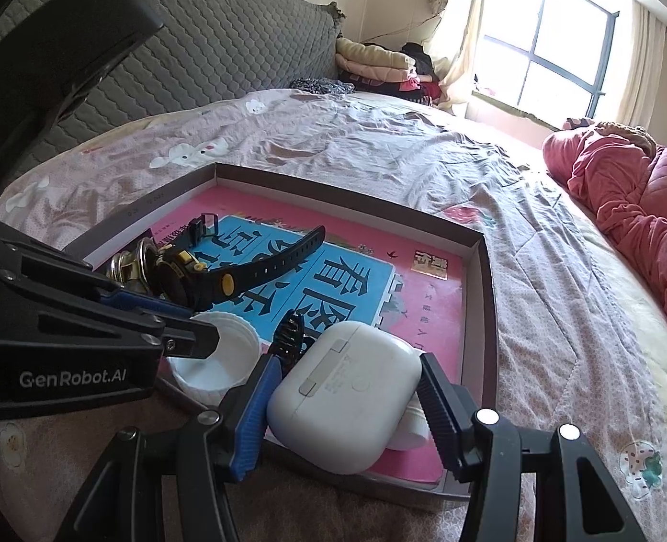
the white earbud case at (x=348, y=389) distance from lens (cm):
9
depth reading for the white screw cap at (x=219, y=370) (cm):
13
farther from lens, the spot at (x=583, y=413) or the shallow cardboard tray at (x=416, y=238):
shallow cardboard tray at (x=416, y=238)
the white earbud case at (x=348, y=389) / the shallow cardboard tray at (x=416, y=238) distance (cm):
21
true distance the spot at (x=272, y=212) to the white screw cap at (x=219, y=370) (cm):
18
